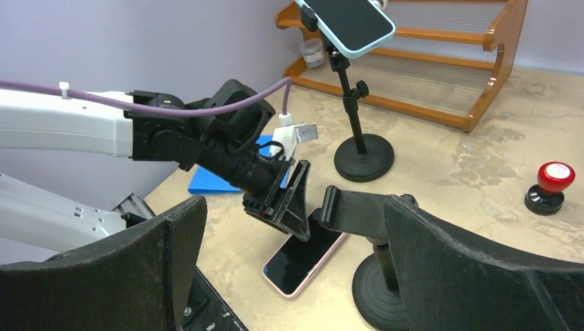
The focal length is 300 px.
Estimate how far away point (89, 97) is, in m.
0.297
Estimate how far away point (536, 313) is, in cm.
5.7
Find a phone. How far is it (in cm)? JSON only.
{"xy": [297, 261], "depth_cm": 46.9}
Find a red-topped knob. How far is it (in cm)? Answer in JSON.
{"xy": [556, 174], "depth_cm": 36.4}
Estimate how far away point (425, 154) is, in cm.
53.6
